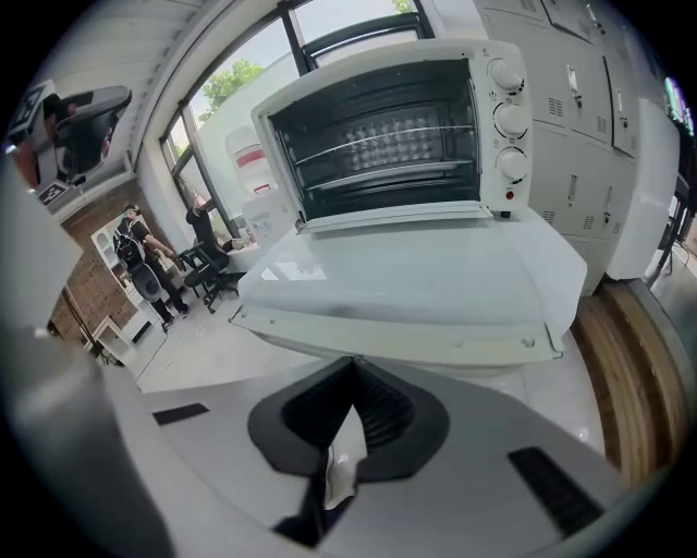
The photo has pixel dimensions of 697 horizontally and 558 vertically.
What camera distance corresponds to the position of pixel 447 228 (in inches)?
8.58

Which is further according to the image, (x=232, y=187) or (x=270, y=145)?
(x=232, y=187)

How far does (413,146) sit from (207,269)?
209.6cm

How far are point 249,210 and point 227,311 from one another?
1.141 m

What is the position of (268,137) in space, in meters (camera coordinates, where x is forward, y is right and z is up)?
(0.215, -0.147, 0.242)

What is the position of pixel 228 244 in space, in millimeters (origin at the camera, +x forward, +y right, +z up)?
(1957, -1751, 456)

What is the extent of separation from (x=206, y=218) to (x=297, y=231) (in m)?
1.937

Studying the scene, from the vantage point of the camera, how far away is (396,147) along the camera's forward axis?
358 millimetres

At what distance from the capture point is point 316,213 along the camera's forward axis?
0.330m

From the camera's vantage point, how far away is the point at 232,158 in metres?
0.762

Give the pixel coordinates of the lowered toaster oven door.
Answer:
(419, 278)

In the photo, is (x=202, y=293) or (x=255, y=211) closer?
(x=255, y=211)

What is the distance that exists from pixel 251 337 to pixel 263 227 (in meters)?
0.866

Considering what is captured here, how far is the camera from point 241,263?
183.4 cm

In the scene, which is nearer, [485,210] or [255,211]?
[485,210]

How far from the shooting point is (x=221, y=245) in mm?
1951

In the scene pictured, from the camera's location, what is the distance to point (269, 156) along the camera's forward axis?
0.778ft

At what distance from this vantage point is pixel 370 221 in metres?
0.257
